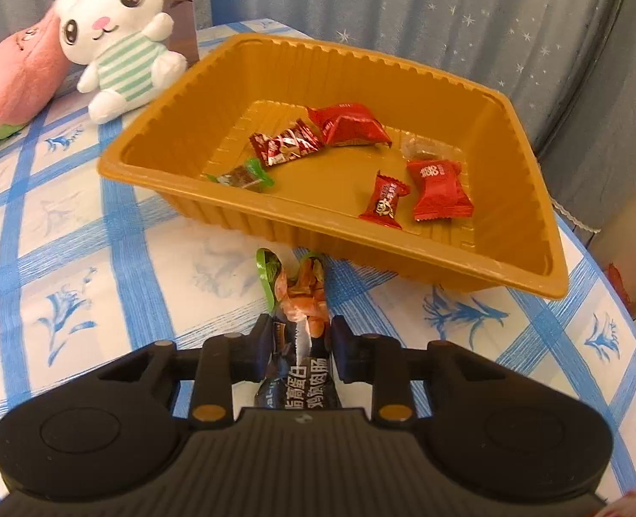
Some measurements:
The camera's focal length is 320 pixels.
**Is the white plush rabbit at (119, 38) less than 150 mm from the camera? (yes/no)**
no

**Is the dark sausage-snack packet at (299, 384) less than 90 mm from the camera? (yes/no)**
no

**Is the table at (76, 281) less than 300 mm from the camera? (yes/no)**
yes

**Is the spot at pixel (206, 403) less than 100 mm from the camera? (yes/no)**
yes

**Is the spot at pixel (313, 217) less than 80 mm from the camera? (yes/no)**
no

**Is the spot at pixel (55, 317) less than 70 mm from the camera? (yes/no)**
no

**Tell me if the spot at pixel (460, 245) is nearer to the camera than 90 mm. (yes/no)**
no

